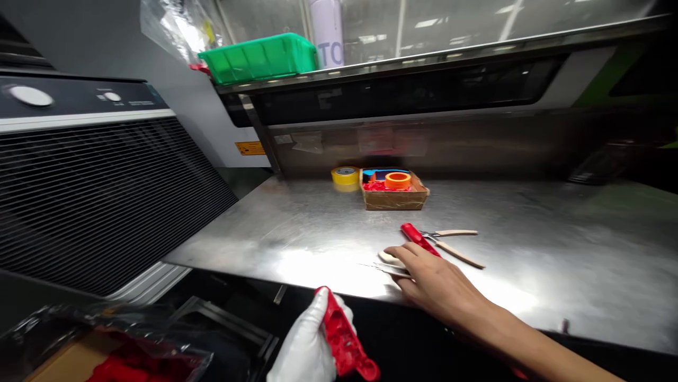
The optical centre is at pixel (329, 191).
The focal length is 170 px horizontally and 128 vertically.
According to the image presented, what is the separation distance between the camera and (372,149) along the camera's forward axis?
0.621m

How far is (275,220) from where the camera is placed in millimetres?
476

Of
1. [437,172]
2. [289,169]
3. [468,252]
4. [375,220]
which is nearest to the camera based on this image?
[468,252]

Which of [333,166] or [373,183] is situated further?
[333,166]

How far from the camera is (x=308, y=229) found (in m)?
0.430

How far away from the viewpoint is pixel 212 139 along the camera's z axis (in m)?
0.841

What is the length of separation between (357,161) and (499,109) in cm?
50.2

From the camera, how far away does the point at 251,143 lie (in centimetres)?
74.4

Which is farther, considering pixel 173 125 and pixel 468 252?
pixel 173 125

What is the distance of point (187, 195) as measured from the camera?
66.4 centimetres

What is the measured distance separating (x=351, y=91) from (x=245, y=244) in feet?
2.914

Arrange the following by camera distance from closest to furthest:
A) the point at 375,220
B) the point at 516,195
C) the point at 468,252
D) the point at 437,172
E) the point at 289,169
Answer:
1. the point at 468,252
2. the point at 375,220
3. the point at 516,195
4. the point at 437,172
5. the point at 289,169

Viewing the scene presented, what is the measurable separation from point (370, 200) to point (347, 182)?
203 millimetres

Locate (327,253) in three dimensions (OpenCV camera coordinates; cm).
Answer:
(-0.4, 17.2, 35.5)

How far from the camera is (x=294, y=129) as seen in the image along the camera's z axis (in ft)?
2.066

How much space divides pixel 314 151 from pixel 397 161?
324mm

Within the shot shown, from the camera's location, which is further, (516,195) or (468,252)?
(516,195)

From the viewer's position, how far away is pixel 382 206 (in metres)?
0.458

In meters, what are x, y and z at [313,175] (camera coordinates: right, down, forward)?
(-0.068, -0.101, 0.758)

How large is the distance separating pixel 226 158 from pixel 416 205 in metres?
0.896

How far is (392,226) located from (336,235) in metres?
0.141

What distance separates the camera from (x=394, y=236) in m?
0.385

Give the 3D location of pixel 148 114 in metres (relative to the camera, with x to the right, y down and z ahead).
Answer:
(-0.568, -0.324, 0.530)
